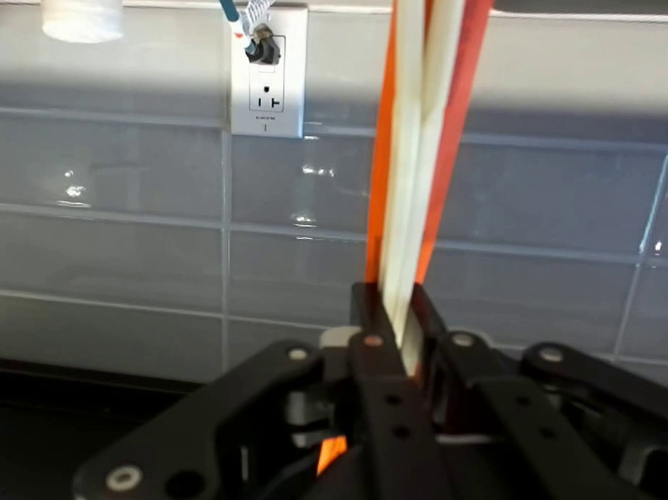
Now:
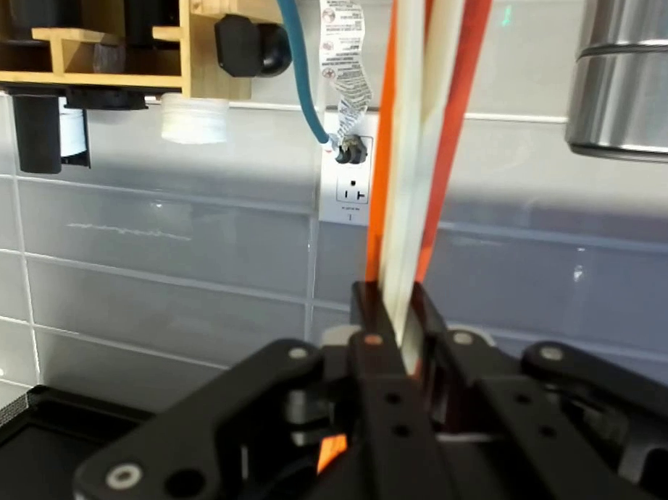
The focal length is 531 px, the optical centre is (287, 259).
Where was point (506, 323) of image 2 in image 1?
hidden
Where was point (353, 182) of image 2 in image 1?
[267, 88]
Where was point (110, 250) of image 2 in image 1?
out of view
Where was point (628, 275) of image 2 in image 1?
[541, 173]
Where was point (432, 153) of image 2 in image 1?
moved
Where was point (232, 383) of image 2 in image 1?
on the gripper
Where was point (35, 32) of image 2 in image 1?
out of view
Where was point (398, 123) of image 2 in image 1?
moved
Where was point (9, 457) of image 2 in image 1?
out of view
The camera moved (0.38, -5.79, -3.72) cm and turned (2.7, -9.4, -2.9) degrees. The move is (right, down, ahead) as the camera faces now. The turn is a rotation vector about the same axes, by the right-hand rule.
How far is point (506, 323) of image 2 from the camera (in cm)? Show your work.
In image 1: hidden, so can't triangulate
Estimated depth ≈ 53.6 cm
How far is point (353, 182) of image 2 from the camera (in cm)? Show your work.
In image 1: (267, 88)
Lens distortion: small
With the camera's turn undone = (267, 88) rotated by (-2.7, 9.4, 2.9) degrees = (362, 115)
Parallax in y = 115 - 182 = -67 px
Pixels from centre = 115 - 259 = -144 px
Depth = (focal length · move down - pixels from centre · move ahead) / parallax = (531 · (-5.79) - (-144) · (-3.72)) / (-67) = (-3074.49 - 535.68) / (-67) = -3610.17 / (-67) = 53.9 cm
